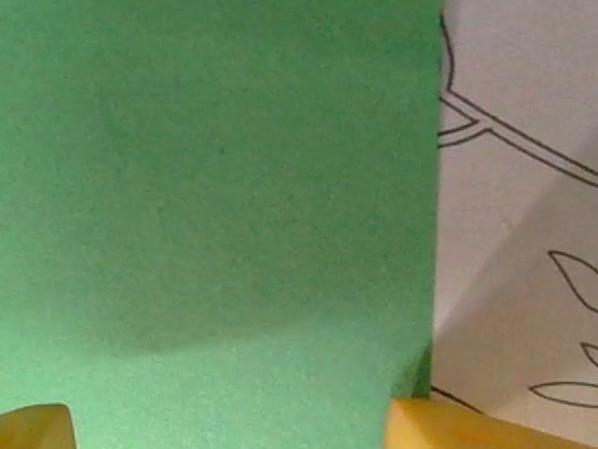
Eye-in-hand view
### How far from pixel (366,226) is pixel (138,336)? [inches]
1.5 inches.

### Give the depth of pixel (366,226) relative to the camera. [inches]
3.5 inches.

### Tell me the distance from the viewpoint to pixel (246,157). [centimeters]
8.7 centimeters.

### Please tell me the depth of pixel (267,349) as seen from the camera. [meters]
0.100 meters.

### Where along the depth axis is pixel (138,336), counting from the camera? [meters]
0.104 meters.

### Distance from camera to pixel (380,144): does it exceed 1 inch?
Yes.

